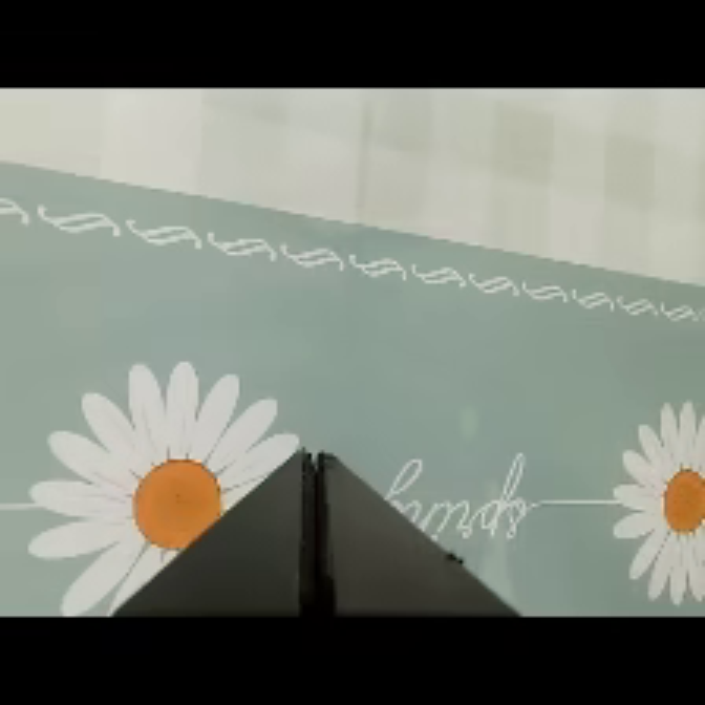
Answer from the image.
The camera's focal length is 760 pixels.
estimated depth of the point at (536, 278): 40.8 cm.
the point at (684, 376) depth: 45.8 cm.
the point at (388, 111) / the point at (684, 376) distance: 24.5 cm.
